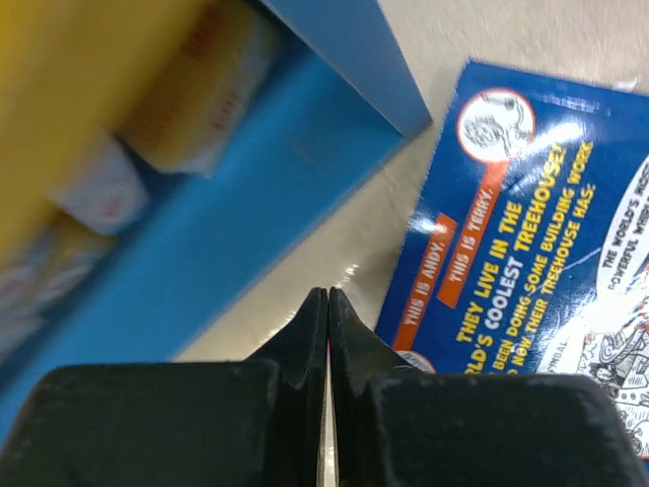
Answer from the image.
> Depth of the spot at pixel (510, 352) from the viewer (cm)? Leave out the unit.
13
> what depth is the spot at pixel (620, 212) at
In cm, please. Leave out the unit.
12
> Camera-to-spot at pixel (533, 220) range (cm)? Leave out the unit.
12
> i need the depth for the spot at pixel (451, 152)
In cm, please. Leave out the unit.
13
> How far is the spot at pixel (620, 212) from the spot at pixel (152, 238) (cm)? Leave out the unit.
19
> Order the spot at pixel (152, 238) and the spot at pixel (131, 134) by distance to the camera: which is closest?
spot at pixel (131, 134)
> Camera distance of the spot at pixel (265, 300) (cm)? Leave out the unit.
19
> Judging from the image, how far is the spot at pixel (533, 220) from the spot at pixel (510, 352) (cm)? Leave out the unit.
4
